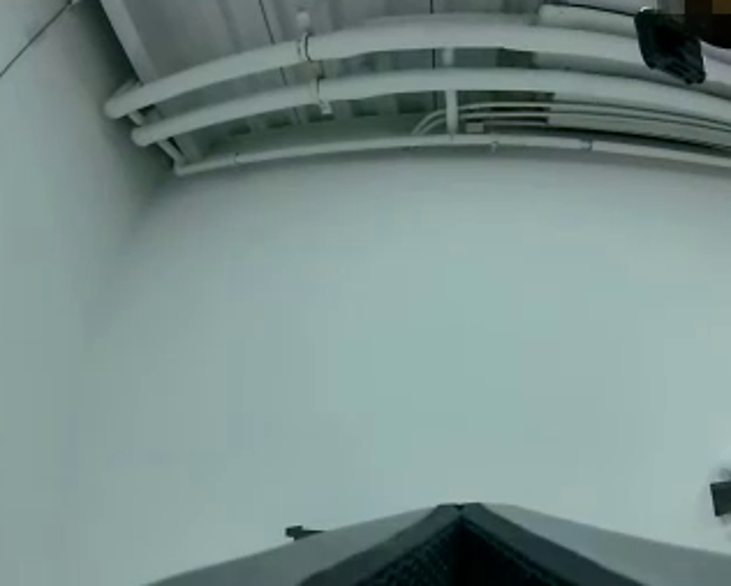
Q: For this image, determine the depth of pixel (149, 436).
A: roughly 1.052 meters
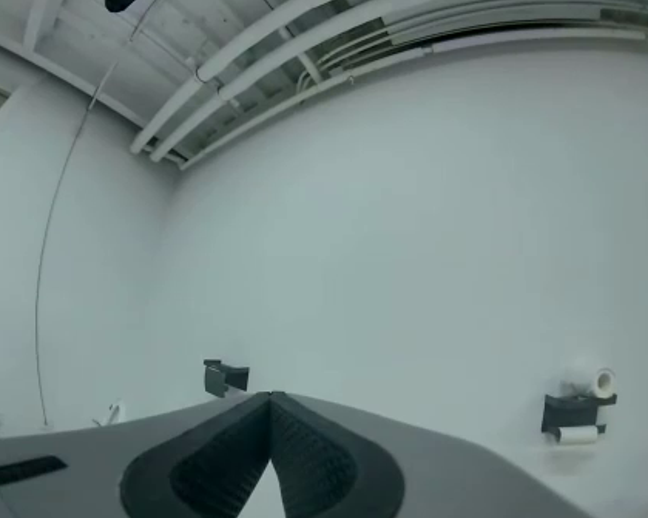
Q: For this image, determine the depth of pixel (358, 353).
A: roughly 0.699 meters
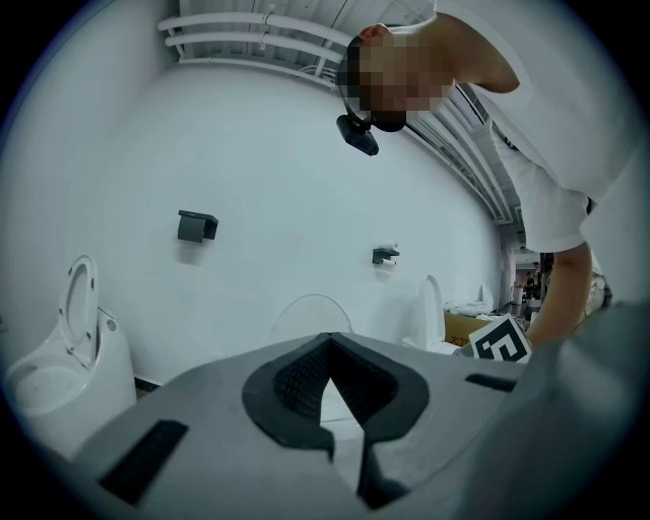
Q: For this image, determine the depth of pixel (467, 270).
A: roughly 1.698 meters
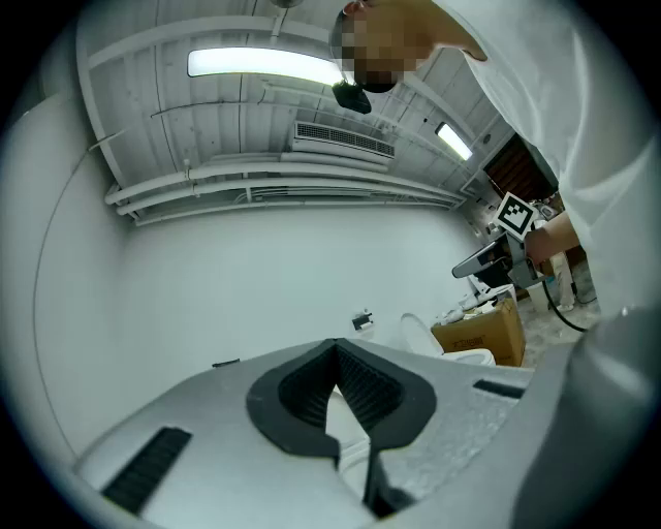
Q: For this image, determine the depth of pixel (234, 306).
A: roughly 1.121 meters
